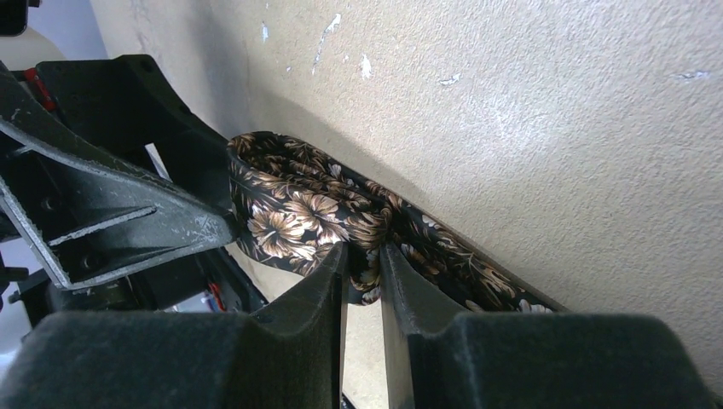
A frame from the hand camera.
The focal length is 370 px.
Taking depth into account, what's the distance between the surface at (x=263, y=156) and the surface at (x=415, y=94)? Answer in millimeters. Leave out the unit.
82
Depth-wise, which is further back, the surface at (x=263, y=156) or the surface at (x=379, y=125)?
surface at (x=263, y=156)
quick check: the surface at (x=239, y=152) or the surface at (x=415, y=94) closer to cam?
surface at (x=415, y=94)
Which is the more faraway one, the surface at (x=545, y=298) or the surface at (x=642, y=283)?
surface at (x=545, y=298)
